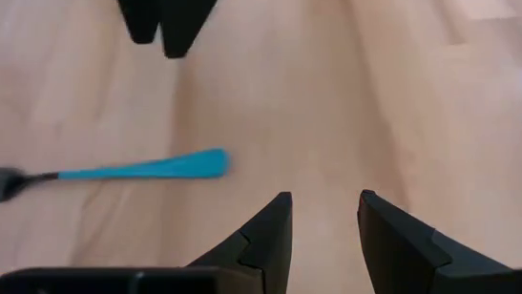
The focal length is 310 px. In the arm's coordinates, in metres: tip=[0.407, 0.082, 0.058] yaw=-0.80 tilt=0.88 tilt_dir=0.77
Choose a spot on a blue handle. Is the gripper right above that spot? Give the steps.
Blue handle: pixel (204, 163)
Going straight down, the gripper lands at: (318, 245)
Offset right in the image ≈ -0.066 m
Offset up in the image ≈ 0.046 m
Image right, in the arm's axes = (cos(yaw), sin(yaw)) = (cos(-0.80), sin(-0.80)) = (0.697, -0.717)
Image up, in the arm's axes = (-sin(yaw), cos(yaw)) = (0.717, 0.697)
Move = offset right × image right + offset up × image up = -0.066 × (0.697, -0.717) + 0.046 × (0.717, 0.697) = (-0.013, 0.079) m
Goal = tip + move = (0.407, 0.082) + (-0.013, 0.079) = (0.394, 0.161) m
Length of the move = √((-0.013)² + 0.079²) = 0.080 m
Lined up (within 0.02 m)? 0.080 ≥ 0.02, so no
